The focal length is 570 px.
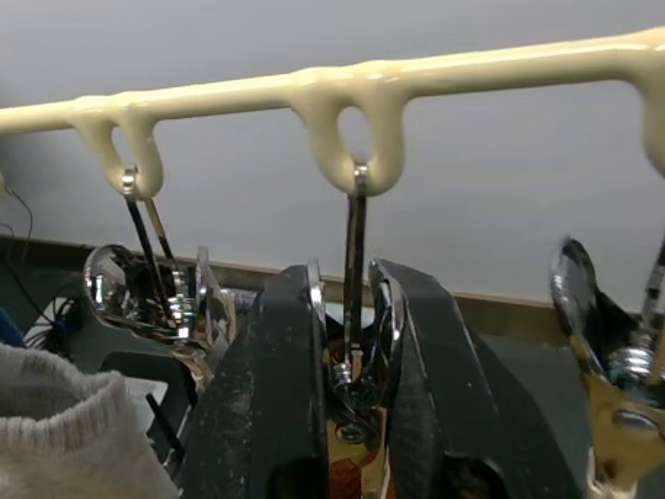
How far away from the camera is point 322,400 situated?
67 millimetres

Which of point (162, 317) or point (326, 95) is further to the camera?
point (162, 317)

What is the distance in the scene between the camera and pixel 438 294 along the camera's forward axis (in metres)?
0.086

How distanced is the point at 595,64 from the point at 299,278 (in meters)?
0.053

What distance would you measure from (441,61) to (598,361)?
5.5 centimetres

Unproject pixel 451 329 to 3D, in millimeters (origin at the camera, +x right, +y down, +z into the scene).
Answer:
(16, 11, 78)

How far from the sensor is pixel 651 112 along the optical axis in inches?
3.25

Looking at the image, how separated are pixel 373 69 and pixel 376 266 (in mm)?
32

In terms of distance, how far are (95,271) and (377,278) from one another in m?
0.068

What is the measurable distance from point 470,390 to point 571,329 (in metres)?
0.036

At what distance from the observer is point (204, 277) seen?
136mm

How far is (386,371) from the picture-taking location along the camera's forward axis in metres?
0.083

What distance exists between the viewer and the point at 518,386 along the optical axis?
0.236 feet

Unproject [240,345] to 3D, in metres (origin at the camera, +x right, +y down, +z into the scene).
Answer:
(-0.012, 0.013, 0.075)

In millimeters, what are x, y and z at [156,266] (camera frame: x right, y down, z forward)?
(-39, 4, 126)

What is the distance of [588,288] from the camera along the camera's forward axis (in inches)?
4.00

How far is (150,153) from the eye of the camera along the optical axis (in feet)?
0.362

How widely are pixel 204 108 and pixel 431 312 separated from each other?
2.24 inches

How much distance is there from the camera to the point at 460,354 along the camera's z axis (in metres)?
0.074
